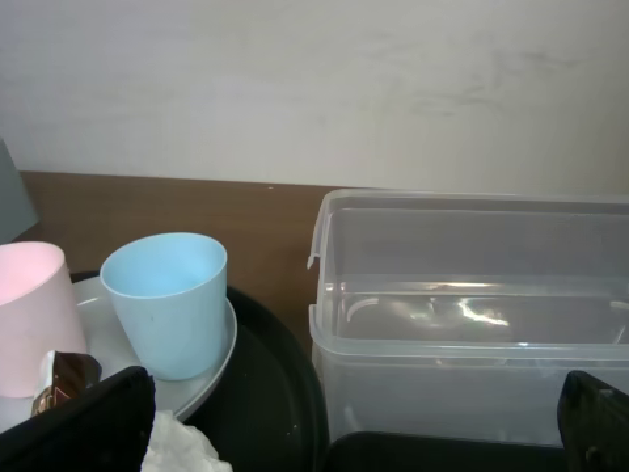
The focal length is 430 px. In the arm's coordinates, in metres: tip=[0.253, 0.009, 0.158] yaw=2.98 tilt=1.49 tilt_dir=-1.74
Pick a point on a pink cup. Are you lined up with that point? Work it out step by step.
Pink cup: pixel (4, 315)
Where the gripper would land if it went straight down: below the image
Offset right in the image ≈ -0.195 m
Offset up in the image ≈ 0.118 m
Image right, in the arm's axes = (cos(yaw), sin(yaw)) = (cos(2.98), sin(2.98)) = (-0.987, 0.161)
Image up, in the arm's axes = (-sin(yaw), cos(yaw)) = (-0.161, -0.987)
Move = offset right * image right + offset up * image up = -0.195 * (-0.987, 0.161) + 0.118 * (-0.161, -0.987) = (0.173, -0.148) m
New position = tip + move = (0.253, 0.009) + (0.173, -0.148) = (0.426, -0.139) m
Distance to move = sqrt(0.173^2 + (-0.148)^2) = 0.228 m
Lined up (within 0.02 m)? 0.228 >= 0.02, so no
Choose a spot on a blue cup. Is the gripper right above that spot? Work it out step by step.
Blue cup: pixel (174, 302)
Where the gripper would land if it went straight down: below the image
Offset right in the image ≈ -0.102 m
Offset up in the image ≈ 0.131 m
Image right, in the arm's axes = (cos(yaw), sin(yaw)) = (cos(2.98), sin(2.98)) = (-0.987, 0.161)
Image up, in the arm's axes = (-sin(yaw), cos(yaw)) = (-0.161, -0.987)
Move = offset right * image right + offset up * image up = -0.102 * (-0.987, 0.161) + 0.131 * (-0.161, -0.987) = (0.080, -0.146) m
New position = tip + move = (0.253, 0.009) + (0.080, -0.146) = (0.333, -0.137) m
Distance to move = sqrt(0.080^2 + (-0.146)^2) = 0.166 m
Lined up (within 0.02 m)? 0.166 >= 0.02, so no
